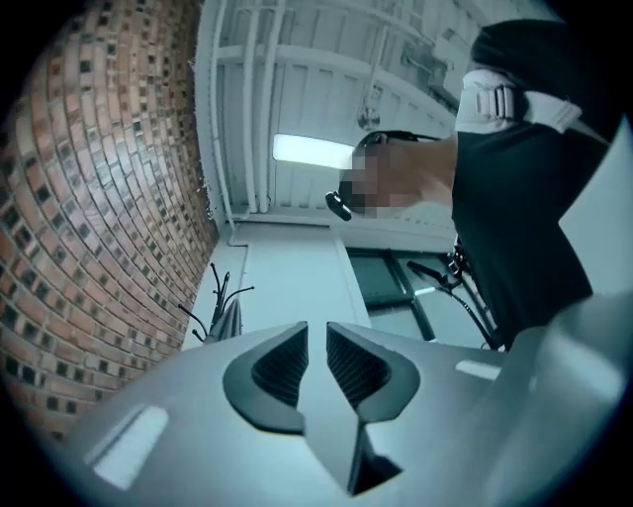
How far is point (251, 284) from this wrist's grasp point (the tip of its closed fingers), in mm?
1218

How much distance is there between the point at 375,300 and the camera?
158.0cm

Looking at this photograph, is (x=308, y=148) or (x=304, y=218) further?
(x=304, y=218)

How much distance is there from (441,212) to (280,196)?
2777 millimetres

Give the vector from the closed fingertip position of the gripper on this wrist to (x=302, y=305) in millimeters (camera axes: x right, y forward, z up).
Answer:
(-112, 1031, -376)

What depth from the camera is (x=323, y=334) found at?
3.310 feet

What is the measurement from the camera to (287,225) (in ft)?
5.98

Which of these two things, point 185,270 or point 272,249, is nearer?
point 185,270

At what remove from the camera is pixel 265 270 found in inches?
51.28

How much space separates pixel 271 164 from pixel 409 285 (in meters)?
2.32

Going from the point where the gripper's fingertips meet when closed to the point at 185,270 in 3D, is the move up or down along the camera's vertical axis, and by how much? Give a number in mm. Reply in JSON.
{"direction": "down", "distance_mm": 84}

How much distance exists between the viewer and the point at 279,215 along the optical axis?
1693 millimetres

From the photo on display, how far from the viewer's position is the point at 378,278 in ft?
6.66

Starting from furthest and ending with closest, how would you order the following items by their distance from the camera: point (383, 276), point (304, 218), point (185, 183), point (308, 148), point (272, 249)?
point (383, 276)
point (304, 218)
point (272, 249)
point (308, 148)
point (185, 183)

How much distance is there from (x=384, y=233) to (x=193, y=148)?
2.39 m

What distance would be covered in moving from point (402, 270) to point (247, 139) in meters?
2.46

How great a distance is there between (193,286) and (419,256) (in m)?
3.45

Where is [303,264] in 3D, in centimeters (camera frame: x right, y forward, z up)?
(-11.7, 143.1, -13.0)

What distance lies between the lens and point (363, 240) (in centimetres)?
216.4

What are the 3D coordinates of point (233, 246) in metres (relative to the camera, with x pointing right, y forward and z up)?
(-0.840, 1.429, 0.056)

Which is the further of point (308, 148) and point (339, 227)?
point (339, 227)

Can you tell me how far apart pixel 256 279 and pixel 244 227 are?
0.76 m

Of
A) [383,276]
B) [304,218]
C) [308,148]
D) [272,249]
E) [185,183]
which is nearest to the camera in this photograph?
[185,183]

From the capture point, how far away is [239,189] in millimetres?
1571

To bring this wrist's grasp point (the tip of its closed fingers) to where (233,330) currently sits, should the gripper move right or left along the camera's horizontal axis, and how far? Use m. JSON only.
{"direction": "left", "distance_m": 0.297}

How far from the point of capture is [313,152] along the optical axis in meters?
1.03

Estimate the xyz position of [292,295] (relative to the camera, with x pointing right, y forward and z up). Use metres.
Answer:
(-0.188, 1.186, -0.363)
